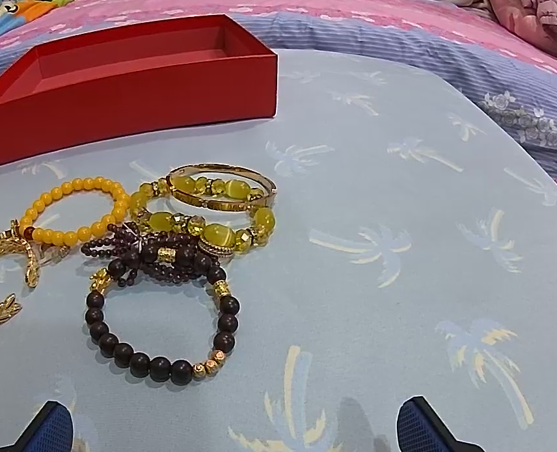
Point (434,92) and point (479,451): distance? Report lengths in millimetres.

388 mm or so.

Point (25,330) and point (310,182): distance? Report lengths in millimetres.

169 mm or so.

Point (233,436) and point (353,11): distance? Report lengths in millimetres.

696 mm or so.

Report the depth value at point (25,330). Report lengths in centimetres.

About 14 cm.

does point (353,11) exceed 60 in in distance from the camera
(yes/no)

no

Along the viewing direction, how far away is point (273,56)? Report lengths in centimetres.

27 cm from the camera.

